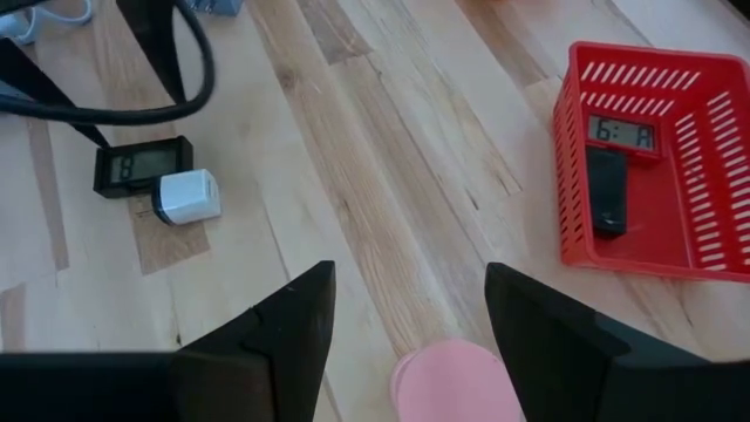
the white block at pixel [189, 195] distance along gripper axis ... 5.4 inches.
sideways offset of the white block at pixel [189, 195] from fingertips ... 5.1 inches to the left.
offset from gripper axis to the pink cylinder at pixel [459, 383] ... 0.8 inches to the right / 2.0 inches down.
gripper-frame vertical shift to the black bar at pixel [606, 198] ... 1.0 inches down.
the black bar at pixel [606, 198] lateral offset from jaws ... 5.6 inches to the right.
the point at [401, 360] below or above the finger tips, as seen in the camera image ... Below.
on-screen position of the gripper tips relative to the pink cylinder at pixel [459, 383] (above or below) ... Above.
